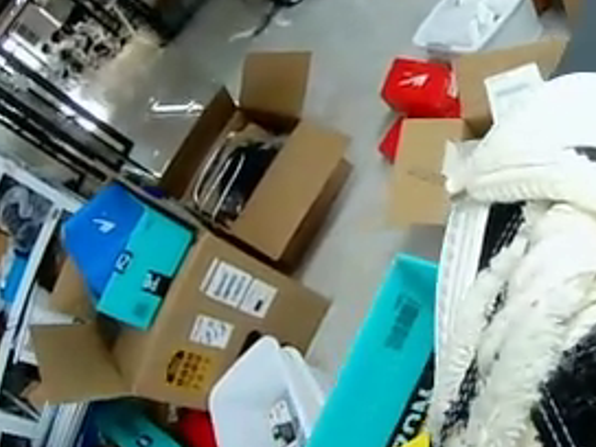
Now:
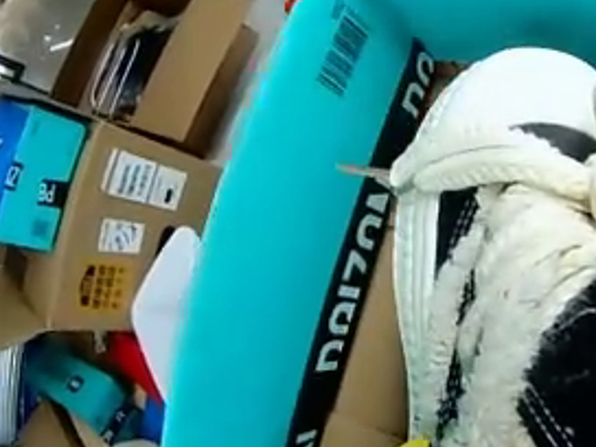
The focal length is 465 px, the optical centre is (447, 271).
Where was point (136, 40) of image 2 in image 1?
[242, 153]
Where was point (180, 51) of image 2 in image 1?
[282, 174]
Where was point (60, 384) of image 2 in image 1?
[129, 438]
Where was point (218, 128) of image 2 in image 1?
[308, 248]
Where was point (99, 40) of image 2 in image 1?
[207, 143]
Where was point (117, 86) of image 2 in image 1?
[221, 192]
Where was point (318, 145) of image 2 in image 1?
[380, 378]
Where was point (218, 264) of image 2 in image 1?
[317, 441]
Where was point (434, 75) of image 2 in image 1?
hidden
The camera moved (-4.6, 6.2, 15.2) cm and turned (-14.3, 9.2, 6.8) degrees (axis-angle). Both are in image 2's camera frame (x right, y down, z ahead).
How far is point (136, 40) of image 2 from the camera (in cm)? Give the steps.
Same point in image 1: (242, 153)
Lens distortion: too large to triangulate
Depth ≈ 104.4 cm
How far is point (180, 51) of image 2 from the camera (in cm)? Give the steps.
Same point in image 1: (282, 174)
Lens distortion: too large to triangulate
Depth ≈ 102.1 cm
